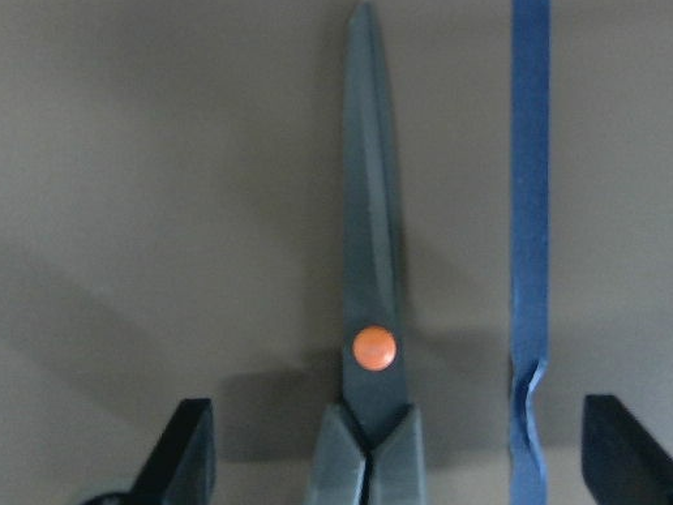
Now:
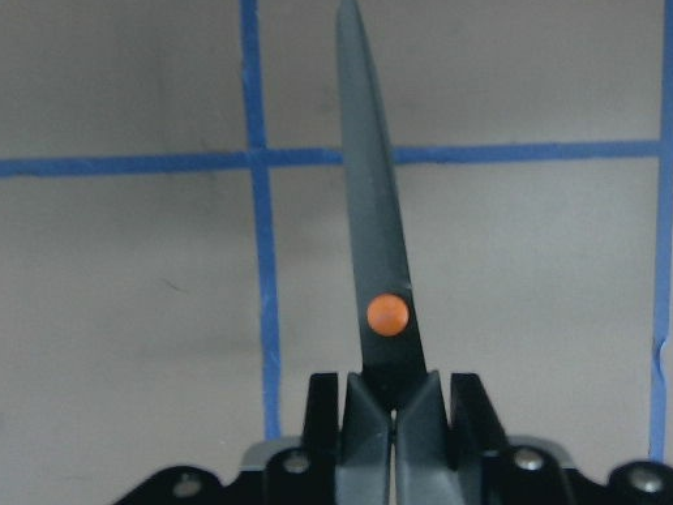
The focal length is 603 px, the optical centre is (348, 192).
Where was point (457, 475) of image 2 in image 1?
on the gripper
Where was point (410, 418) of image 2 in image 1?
moved
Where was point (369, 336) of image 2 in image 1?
moved
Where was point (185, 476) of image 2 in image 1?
on the gripper
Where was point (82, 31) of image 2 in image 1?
out of view
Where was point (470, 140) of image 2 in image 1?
out of view
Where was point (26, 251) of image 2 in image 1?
out of view
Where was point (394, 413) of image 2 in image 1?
moved
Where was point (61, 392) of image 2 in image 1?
out of view
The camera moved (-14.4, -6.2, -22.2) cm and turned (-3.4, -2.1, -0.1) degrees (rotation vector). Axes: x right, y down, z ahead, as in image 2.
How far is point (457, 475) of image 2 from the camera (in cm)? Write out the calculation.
Same point in image 1: it moves with the camera, so can't triangulate
Depth ≈ 14.0 cm
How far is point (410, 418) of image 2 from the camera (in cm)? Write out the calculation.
Same point in image 1: it moved, so can't triangulate
Depth ≈ 14.5 cm
